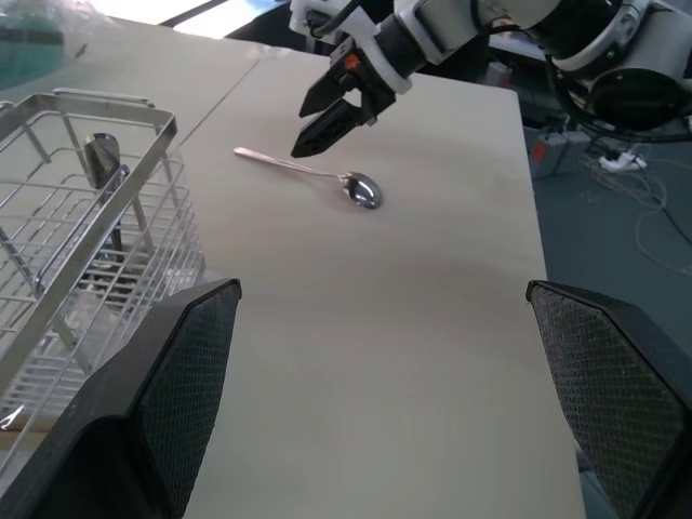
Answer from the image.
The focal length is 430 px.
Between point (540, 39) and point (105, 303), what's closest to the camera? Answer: Point (105, 303)
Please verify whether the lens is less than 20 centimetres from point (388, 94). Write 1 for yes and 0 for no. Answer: 0
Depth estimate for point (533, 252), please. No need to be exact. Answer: 40 centimetres
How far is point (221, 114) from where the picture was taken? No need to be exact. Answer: 51 centimetres
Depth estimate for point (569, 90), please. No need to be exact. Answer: 34 centimetres
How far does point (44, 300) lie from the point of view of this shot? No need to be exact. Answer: 15 centimetres
